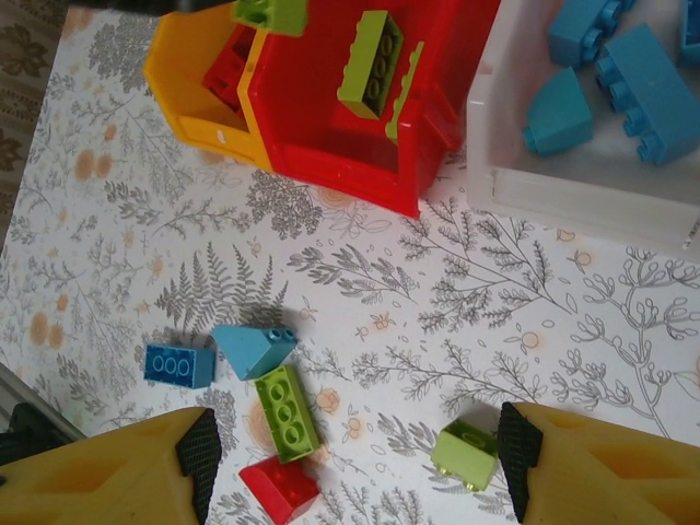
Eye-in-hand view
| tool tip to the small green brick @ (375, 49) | 0.259 m |
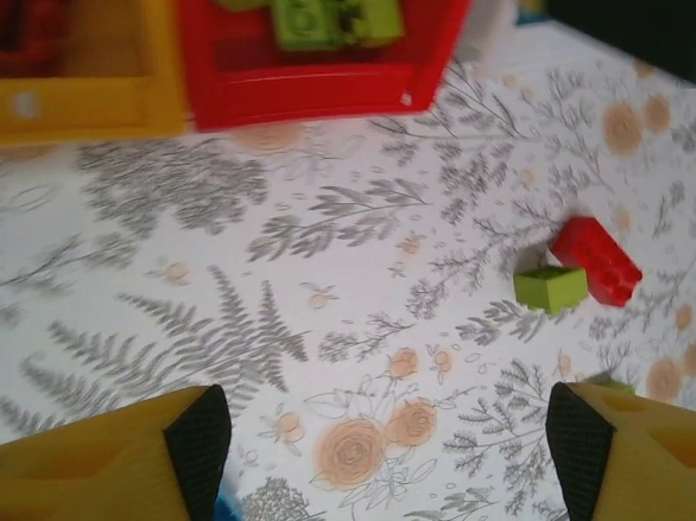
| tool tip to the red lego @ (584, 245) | 0.248 m |
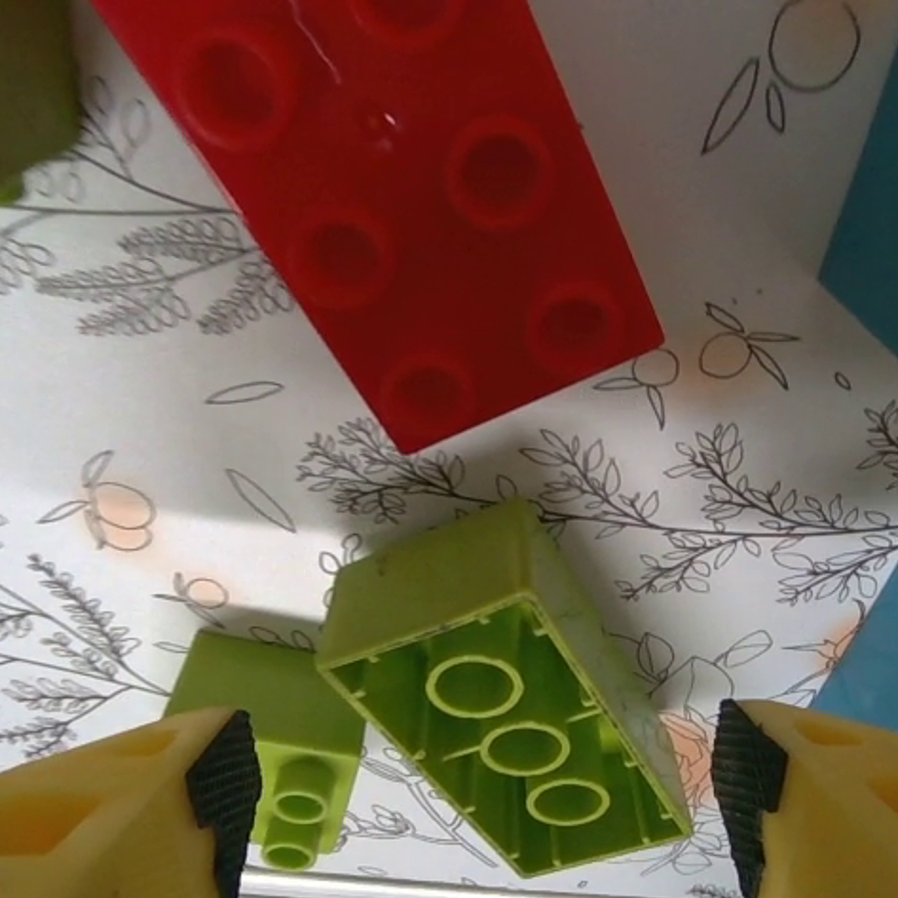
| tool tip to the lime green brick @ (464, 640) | 0.012 m |
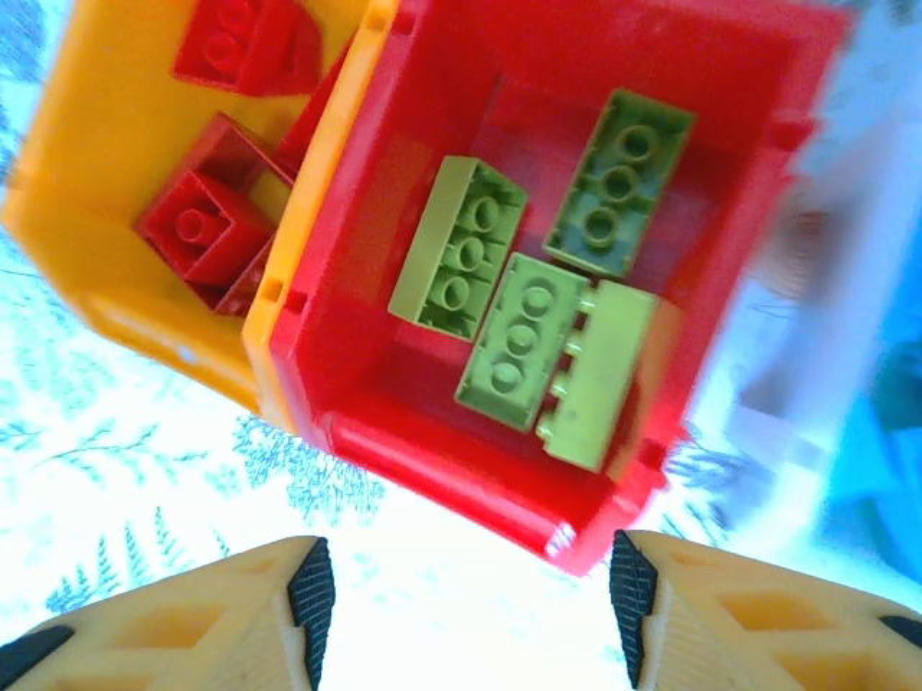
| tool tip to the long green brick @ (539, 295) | 0.142 m |
